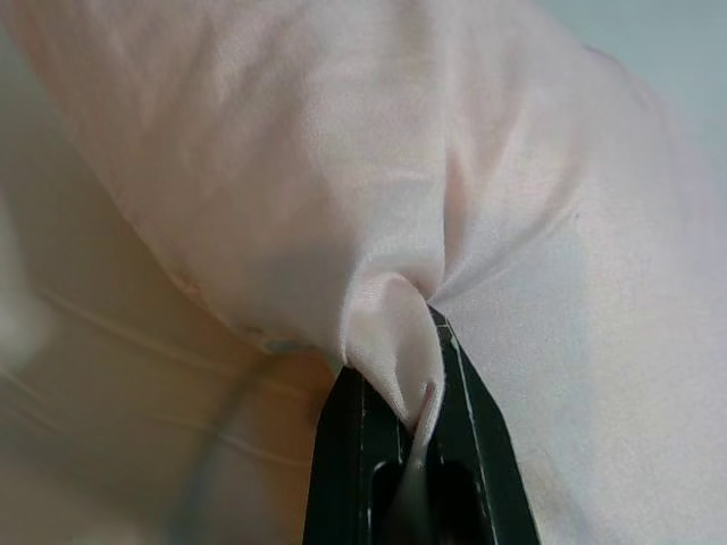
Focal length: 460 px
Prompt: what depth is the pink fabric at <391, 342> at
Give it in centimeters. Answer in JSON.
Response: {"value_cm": 7.5}

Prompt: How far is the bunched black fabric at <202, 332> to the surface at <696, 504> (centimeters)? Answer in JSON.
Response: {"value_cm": null}

